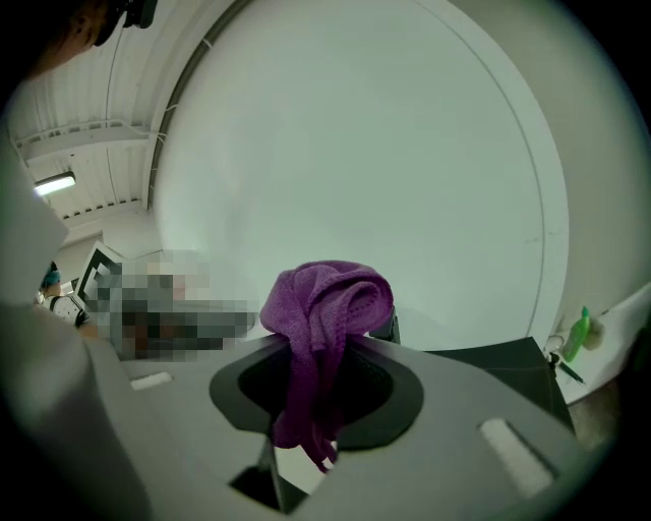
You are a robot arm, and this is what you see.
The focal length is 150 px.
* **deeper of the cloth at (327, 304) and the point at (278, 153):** The point at (278, 153)
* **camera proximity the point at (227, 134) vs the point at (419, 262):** The point at (419, 262)
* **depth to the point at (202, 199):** 70.0 cm
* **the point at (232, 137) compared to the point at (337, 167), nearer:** The point at (337, 167)
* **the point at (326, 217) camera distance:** 39.8 cm
